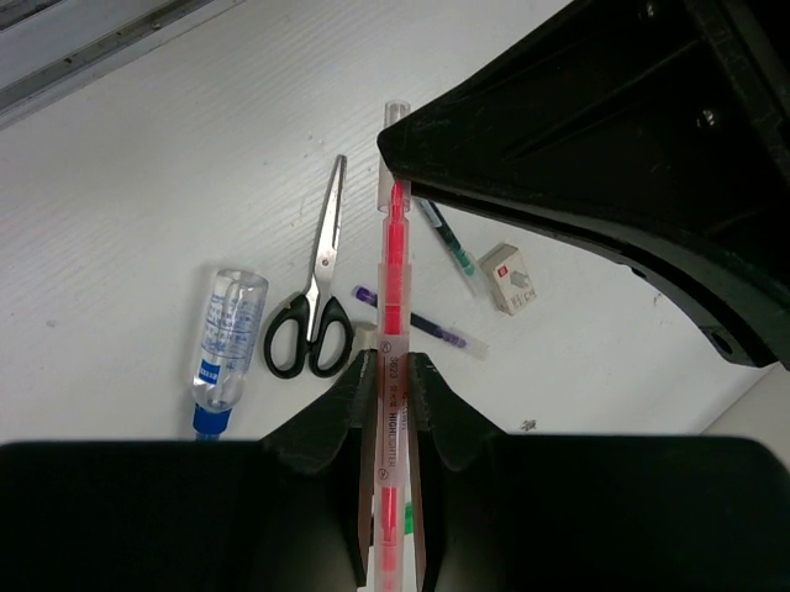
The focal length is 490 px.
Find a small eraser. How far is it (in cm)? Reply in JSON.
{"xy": [503, 265], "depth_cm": 38.7}
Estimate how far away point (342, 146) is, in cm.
31.3
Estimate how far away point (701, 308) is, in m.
0.13
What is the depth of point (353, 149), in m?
0.32
